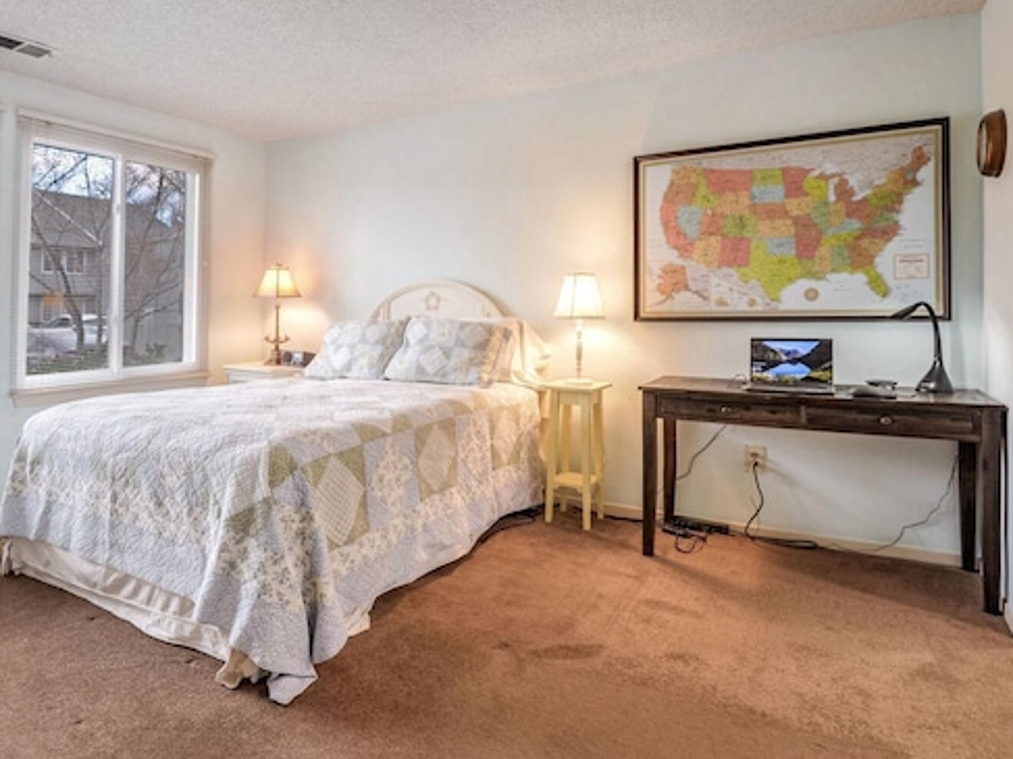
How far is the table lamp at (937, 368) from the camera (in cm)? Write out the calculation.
Edge pixels: (910, 304), (942, 393)
Actual size: about 38.2 cm
Size in pixels = sqrt((942 - 910)^2 + (393 - 304)^2) = 95 px
Focal length: about 650 px
Depth = focal length * actual size / size in pixels = 650 * 38.2 / 95 = 261.4 cm
